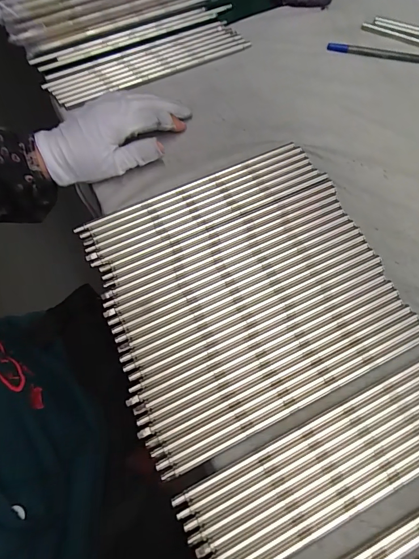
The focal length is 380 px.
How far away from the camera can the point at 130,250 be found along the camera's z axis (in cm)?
33.3

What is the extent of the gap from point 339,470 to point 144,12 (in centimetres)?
53.6

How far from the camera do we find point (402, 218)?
0.342 m

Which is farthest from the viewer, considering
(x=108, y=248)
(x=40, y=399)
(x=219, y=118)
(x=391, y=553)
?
(x=219, y=118)

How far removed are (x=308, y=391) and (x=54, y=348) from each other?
10.52 inches

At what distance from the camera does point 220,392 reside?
0.929 ft

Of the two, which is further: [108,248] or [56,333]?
[56,333]

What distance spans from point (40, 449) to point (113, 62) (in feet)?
1.331

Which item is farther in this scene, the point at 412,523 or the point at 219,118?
the point at 219,118

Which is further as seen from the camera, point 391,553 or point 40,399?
point 40,399

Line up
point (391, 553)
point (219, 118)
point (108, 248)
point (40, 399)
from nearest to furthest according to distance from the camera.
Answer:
point (391, 553)
point (40, 399)
point (108, 248)
point (219, 118)

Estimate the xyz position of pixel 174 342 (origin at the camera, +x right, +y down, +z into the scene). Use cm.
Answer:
(-2.7, 4.9, 29.9)

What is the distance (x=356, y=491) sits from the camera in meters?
0.254

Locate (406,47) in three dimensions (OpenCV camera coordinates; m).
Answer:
(0.237, -0.280, 0.427)

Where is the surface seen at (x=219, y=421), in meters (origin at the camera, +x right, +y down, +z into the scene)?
(0.008, 0.101, 0.276)

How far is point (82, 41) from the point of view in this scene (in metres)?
0.448

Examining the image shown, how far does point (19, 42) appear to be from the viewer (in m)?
0.432

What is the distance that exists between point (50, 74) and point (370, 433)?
1.603 ft

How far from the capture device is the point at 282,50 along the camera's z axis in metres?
0.436

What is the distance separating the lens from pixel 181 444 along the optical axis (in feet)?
0.892

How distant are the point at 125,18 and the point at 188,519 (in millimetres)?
529

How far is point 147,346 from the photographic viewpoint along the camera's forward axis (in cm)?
30.0

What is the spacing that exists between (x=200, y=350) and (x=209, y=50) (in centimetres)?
36.2
